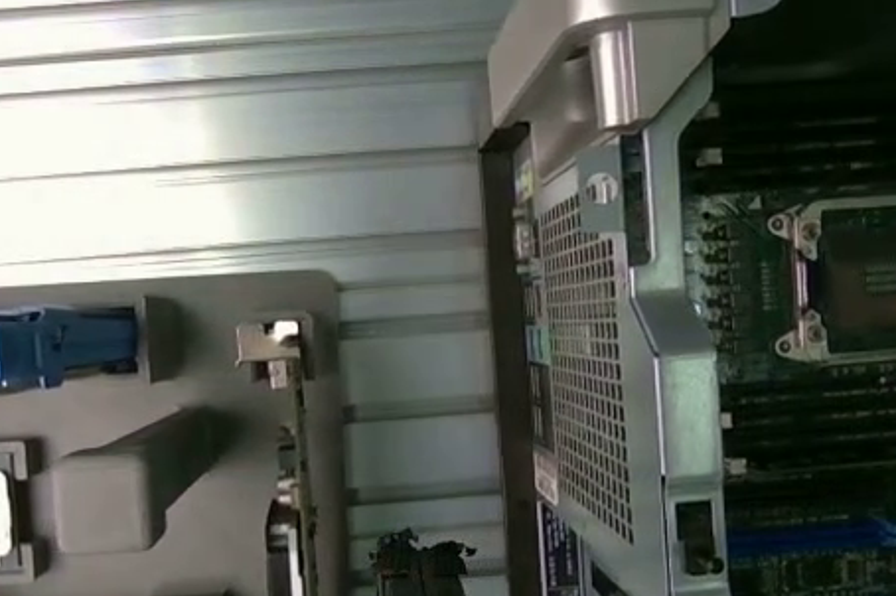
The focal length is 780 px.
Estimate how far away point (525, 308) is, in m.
0.35
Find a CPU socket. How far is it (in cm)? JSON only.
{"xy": [883, 265], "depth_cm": 35.4}
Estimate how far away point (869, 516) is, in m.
0.36
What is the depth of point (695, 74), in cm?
21.6
